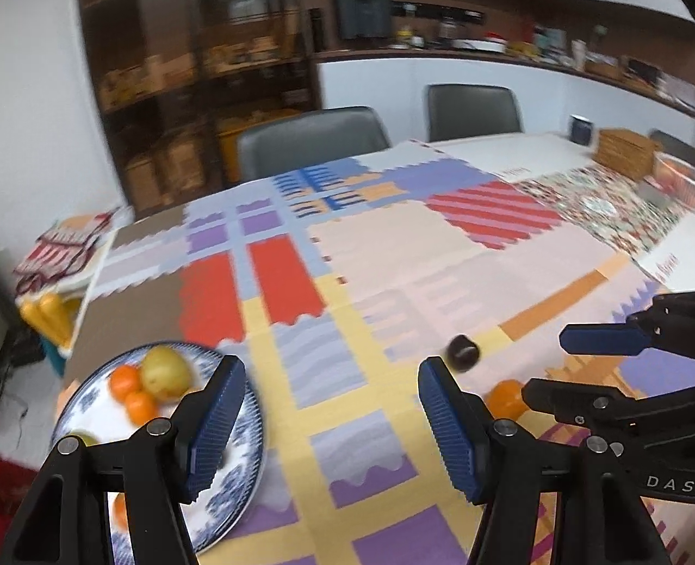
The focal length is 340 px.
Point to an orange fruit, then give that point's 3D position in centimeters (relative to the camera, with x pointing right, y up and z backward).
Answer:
(506, 399), at (11.4, -8.4, -20.9)

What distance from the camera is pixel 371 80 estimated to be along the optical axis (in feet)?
3.583

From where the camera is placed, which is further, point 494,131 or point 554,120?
point 554,120

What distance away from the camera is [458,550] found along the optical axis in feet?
0.496

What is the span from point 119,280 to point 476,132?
1029 mm

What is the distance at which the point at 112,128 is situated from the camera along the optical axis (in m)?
0.916

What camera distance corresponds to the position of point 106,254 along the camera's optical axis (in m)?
0.490

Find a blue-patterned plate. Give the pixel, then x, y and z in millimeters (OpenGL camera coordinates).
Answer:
[249, 457], at (-67, -123, -204)

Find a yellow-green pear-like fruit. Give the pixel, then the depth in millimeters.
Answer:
[166,373], 232 millimeters

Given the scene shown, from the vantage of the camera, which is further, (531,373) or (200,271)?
(200,271)

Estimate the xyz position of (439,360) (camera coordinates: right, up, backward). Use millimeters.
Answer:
(32, -27, -111)

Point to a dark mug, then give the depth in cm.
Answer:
(582, 129), 77.1 cm

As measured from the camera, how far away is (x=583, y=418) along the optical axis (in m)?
0.104

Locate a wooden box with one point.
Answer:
[627, 152]

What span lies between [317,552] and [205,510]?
0.260ft

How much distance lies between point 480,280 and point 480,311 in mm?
50

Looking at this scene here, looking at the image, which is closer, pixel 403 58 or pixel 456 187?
pixel 456 187

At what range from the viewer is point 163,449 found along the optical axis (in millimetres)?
65

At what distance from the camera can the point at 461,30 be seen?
133.7cm

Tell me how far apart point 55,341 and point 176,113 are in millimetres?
1016

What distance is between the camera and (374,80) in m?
1.096

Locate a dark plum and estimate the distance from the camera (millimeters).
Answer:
(464, 353), 253 millimeters

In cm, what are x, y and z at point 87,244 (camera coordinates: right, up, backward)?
(-101.2, 14.4, -101.3)
